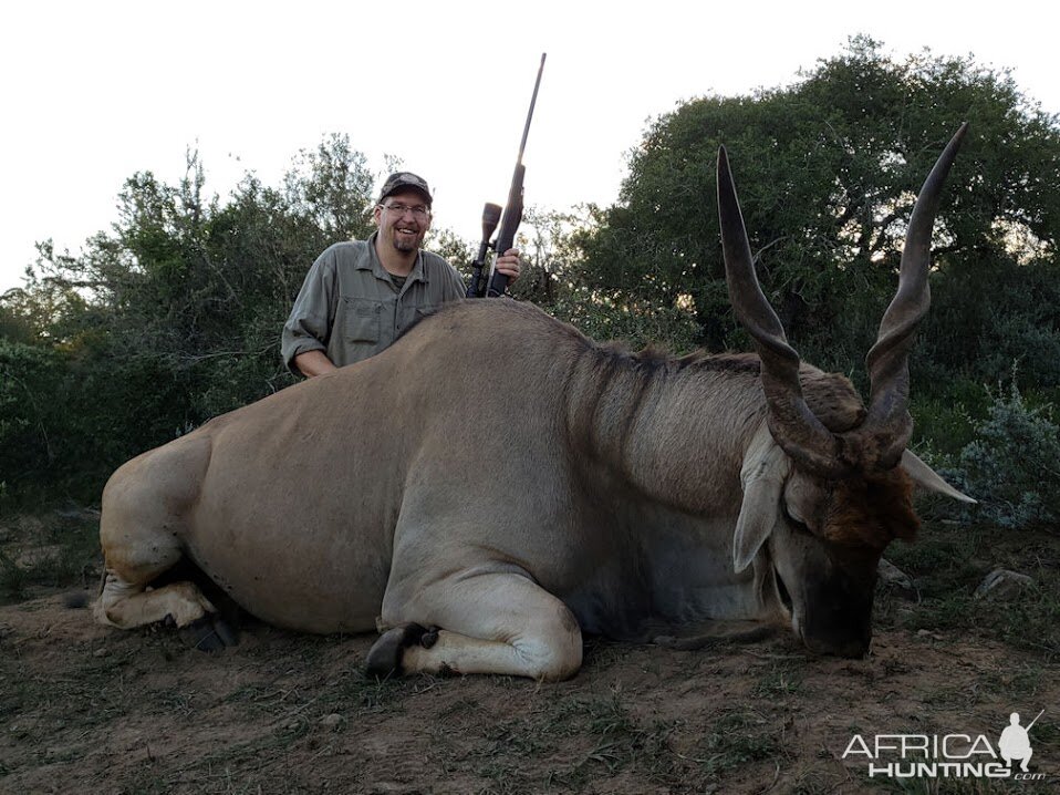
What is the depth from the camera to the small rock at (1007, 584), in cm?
402.0
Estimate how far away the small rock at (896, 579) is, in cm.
422.3
